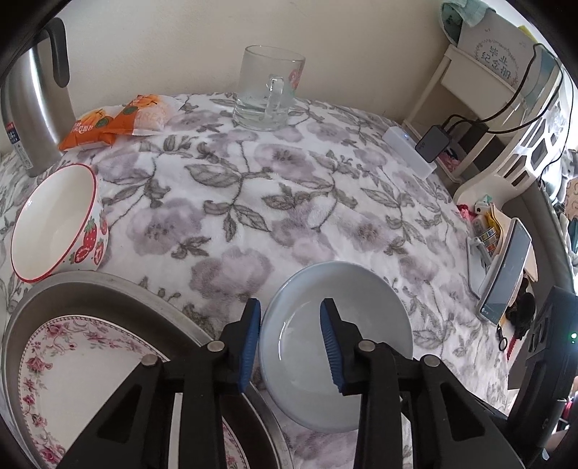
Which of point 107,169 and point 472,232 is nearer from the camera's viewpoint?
point 107,169

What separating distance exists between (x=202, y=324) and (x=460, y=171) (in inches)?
21.50

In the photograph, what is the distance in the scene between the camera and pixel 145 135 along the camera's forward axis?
0.214 m

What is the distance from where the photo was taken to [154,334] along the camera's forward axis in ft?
0.318

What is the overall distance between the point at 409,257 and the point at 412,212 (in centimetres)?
8.4

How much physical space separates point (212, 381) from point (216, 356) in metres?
0.013

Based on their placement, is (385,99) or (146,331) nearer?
(146,331)

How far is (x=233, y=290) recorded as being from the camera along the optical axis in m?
0.176

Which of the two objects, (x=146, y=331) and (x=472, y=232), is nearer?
(x=146, y=331)

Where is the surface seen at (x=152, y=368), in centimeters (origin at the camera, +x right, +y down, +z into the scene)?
(-5.0, 4.4, 6.2)

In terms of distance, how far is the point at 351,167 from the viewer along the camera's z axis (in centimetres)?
27.9

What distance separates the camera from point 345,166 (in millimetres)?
276

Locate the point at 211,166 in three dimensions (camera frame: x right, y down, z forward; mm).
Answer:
(-84, -90, 221)

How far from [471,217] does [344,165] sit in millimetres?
325

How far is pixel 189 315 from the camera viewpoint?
6.19 inches

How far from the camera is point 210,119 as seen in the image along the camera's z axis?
0.269 metres

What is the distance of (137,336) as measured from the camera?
9.3 centimetres

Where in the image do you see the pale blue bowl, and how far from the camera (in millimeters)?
(297, 355), 142 millimeters
